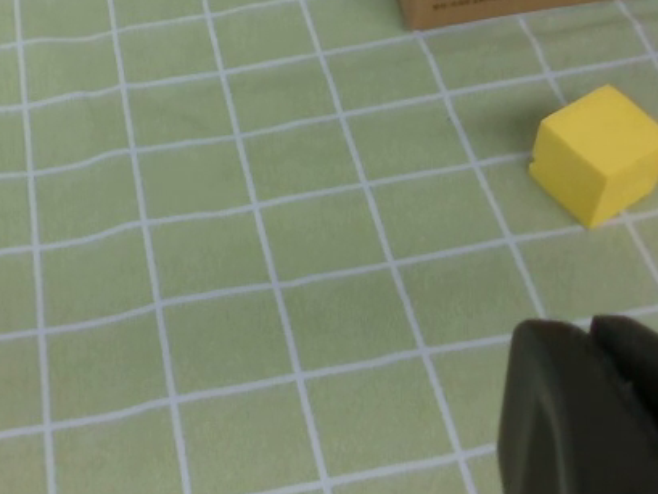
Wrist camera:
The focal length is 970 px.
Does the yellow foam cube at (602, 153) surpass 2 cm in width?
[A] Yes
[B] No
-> [A]
